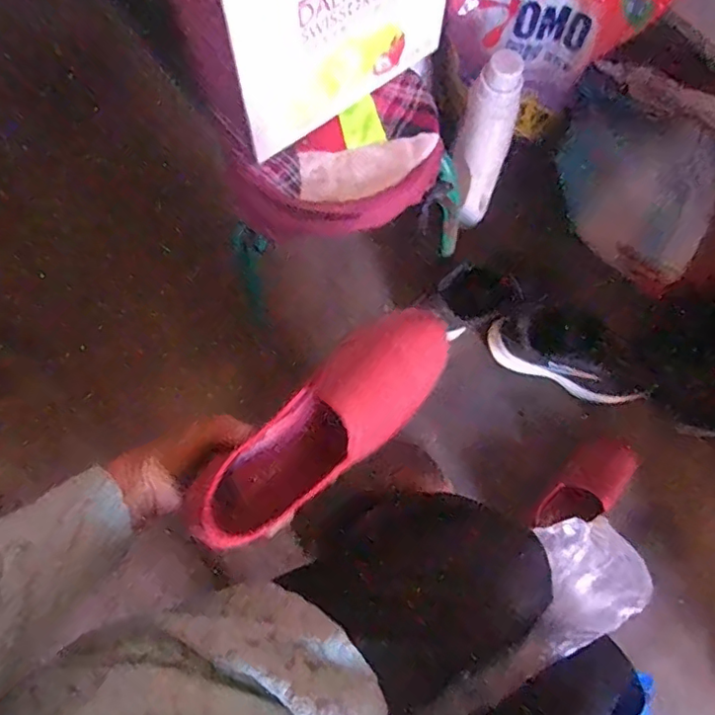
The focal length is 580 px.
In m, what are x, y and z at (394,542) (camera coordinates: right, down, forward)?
(0.032, 0.159, 0.503)

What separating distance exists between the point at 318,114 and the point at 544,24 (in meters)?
0.35

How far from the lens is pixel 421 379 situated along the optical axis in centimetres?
44.1

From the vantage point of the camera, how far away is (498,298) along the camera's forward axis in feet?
2.97

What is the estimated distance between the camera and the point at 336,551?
499 mm

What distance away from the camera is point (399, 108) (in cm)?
71.0

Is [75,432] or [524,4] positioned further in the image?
[75,432]

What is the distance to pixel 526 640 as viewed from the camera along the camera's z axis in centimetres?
42.7

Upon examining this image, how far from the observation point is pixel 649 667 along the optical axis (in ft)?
2.95

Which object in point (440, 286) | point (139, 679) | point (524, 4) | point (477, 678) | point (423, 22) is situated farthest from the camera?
point (440, 286)

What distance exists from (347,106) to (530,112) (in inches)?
13.87

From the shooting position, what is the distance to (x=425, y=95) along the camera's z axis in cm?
70.8

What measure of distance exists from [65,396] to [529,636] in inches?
31.51

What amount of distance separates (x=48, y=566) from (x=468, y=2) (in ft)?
2.67

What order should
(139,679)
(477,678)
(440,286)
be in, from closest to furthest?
(139,679), (477,678), (440,286)

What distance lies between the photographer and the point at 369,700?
39.0 cm

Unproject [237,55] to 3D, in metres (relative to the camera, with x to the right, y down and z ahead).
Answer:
(-0.110, -0.278, 0.538)

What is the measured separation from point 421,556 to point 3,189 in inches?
28.94

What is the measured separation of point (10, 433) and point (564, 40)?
3.293 ft

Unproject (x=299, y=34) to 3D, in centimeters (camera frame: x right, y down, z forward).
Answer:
(-5.6, -31.3, 56.6)

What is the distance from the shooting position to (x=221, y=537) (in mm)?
397

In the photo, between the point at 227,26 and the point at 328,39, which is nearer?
the point at 227,26

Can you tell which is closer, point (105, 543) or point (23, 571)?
point (23, 571)
